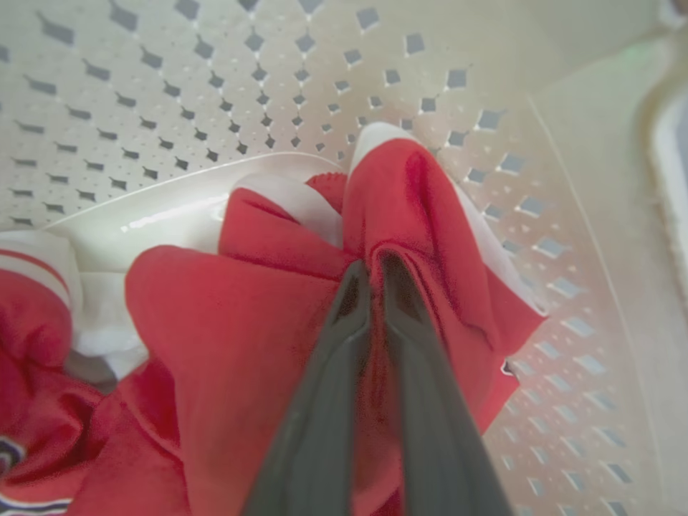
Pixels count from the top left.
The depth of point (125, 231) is 0.174 metres.
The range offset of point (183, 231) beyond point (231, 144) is 0.024 metres.
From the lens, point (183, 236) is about 0.180 metres away.
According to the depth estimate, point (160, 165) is 0.152 metres from the camera.
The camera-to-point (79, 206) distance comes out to 0.158 metres.
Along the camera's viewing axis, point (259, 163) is 0.171 metres out.
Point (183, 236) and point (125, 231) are 0.024 metres apart.
